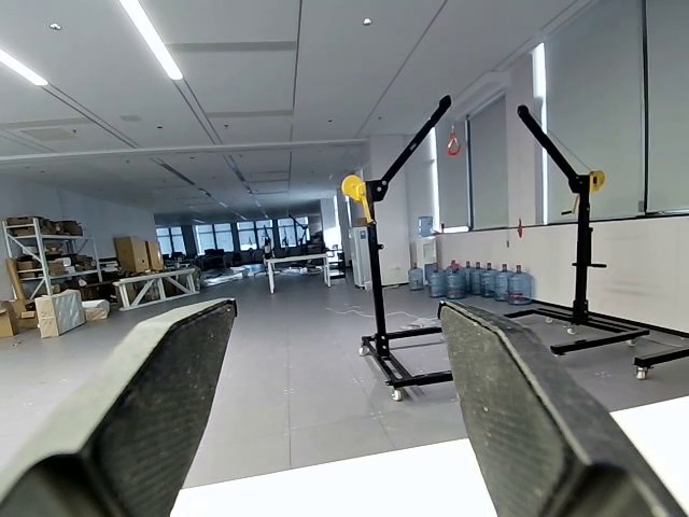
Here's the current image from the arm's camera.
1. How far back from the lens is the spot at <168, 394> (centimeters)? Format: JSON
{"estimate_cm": 6.4}
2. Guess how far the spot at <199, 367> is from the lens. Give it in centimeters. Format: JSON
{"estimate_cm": 7.5}
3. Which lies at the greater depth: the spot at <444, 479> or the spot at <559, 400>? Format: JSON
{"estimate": "spot at <444, 479>"}
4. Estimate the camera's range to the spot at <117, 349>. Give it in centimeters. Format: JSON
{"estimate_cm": 6.1}
